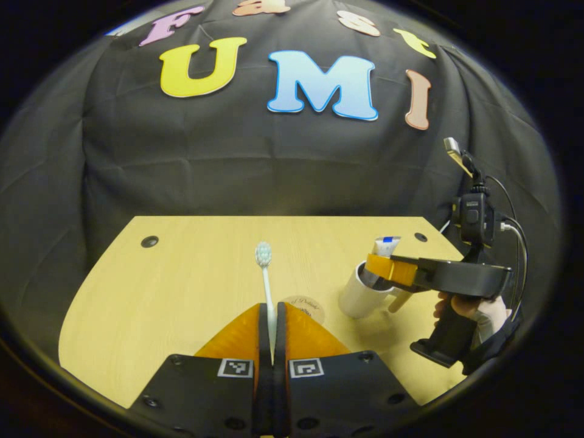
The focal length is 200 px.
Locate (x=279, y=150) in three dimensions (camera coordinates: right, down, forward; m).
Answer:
(-0.039, -0.273, 0.644)

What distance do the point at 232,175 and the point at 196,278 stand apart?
17.65 inches

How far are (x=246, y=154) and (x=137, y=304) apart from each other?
605 mm

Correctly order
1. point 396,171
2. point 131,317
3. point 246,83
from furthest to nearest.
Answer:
point 396,171 → point 246,83 → point 131,317

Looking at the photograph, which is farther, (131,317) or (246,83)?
(246,83)

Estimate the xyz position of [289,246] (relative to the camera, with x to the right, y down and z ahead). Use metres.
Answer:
(-0.005, 0.079, 0.493)

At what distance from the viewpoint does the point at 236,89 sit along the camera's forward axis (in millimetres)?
518

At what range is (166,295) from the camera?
29.5 cm

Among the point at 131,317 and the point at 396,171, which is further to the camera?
the point at 396,171

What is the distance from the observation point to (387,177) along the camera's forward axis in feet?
2.40

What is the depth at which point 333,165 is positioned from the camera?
27.22 inches

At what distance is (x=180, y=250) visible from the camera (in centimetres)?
42.8

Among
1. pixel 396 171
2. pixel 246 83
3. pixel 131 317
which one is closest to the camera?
pixel 131 317

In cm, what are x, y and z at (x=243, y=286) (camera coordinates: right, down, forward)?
(-9.3, 15.2, 35.5)

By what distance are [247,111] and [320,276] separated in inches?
24.48

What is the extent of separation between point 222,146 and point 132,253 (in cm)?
49.5

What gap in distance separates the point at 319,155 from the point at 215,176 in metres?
0.39

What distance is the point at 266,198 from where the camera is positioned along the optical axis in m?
0.72

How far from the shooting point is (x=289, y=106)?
0.56m

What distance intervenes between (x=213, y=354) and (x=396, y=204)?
0.90 meters

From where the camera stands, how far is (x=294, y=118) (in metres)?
0.60

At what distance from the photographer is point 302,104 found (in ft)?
1.84

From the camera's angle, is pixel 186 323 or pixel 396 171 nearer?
pixel 186 323
